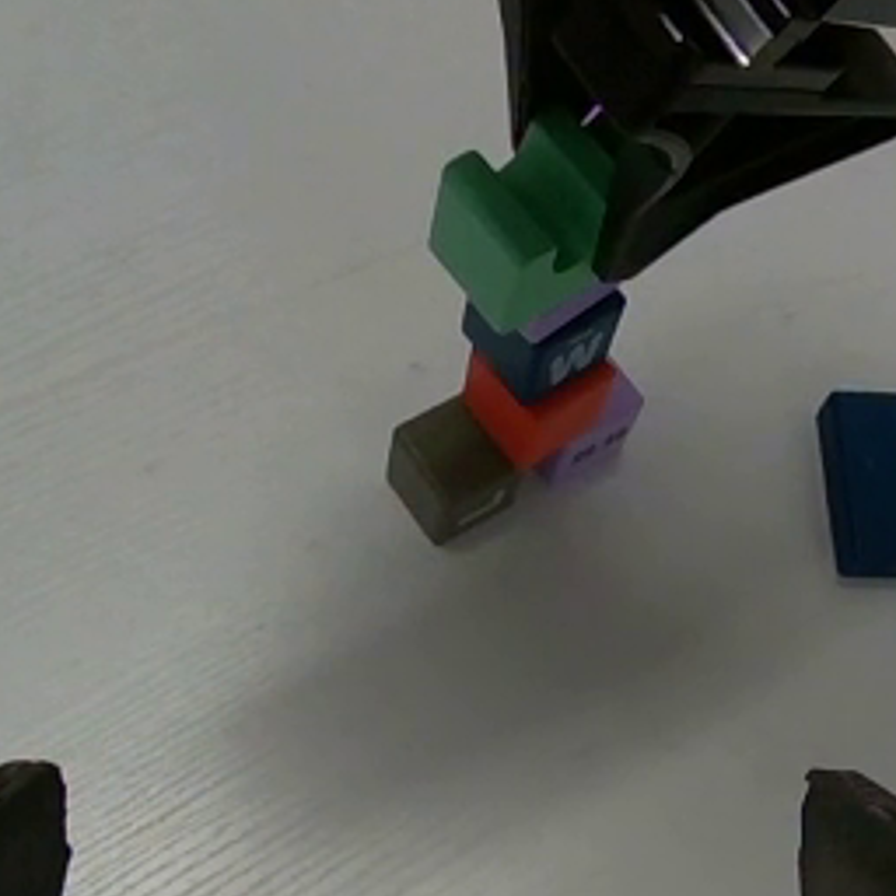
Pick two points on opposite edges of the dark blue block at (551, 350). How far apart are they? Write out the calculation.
Physical span ~ 3.4 cm
Edges: (479, 356), (609, 347)
Span in the image = sqrt((609 - 479)**2 + (356 - 347)**2) = 130 px
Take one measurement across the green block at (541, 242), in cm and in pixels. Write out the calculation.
Physical span ~ 3.2 cm
Edges: (502, 170), (570, 296)
Span in the image = sqrt((570 - 502)**2 + (296 - 170)**2) = 143 px
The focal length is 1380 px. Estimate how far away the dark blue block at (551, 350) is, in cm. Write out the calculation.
Distance from the camera = focal length * physical span / span in the image = 1380 * 3.4 / 130 = 36.1 cm
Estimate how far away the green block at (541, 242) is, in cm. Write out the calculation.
Distance from the camera = focal length * physical span / span in the image = 1380 * 3.2 / 143 = 30.9 cm
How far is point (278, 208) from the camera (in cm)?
45.4
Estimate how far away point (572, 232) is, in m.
0.309
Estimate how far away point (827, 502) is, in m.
0.442
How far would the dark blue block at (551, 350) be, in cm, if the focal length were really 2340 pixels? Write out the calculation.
Distance from the camera = focal length * physical span / span in the image = 2340 * 3.4 / 130 = 61.2 cm
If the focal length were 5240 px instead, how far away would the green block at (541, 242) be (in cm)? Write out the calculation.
Distance from the camera = focal length * physical span / span in the image = 5240 * 3.2 / 143 = 117.3 cm
